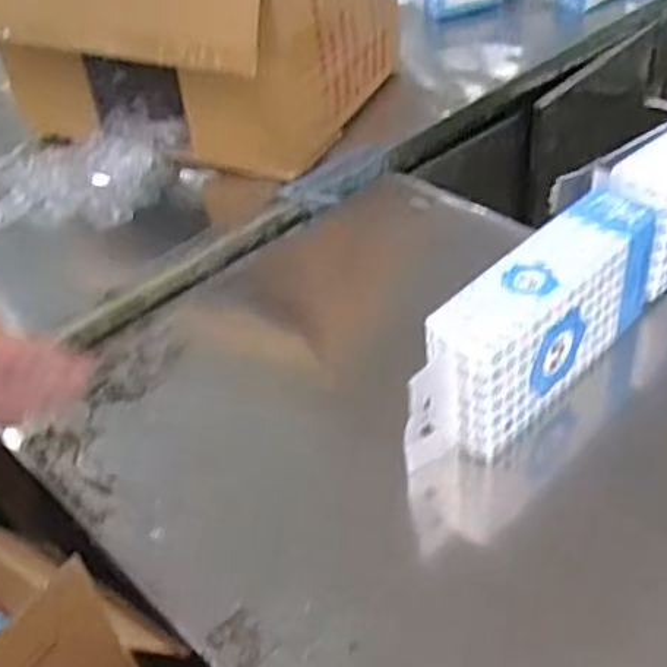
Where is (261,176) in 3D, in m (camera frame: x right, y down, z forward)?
(-0.116, -0.256, 1.337)

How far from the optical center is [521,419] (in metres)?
0.89

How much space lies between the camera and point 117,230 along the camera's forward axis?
4.410 feet

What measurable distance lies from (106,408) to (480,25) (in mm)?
1400

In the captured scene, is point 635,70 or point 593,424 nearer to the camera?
point 593,424

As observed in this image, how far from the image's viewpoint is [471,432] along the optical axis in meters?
0.86

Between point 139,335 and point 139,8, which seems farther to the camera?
point 139,8

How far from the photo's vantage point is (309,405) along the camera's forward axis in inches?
43.68

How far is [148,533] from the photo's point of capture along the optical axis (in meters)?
0.90

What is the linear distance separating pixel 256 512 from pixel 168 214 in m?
0.68

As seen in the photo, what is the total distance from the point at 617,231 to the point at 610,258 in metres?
0.04

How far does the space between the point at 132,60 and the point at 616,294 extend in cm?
98.9

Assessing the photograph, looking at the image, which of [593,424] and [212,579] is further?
[593,424]

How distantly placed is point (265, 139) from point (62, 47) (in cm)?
47.1

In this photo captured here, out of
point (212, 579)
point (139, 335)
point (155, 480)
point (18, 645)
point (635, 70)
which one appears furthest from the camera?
point (635, 70)

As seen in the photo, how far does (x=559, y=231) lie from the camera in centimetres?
92.0

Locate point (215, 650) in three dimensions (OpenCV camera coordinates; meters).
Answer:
(-0.107, 0.290, 0.764)

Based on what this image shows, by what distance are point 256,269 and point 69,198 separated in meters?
0.37

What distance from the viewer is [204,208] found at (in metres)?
1.43

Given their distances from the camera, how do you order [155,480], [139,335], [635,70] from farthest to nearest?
[635,70]
[139,335]
[155,480]

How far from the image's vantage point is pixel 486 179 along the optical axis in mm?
1659

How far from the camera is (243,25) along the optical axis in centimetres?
116.0

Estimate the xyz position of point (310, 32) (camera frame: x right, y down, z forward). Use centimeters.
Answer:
(-3.4, -46.7, 126.3)
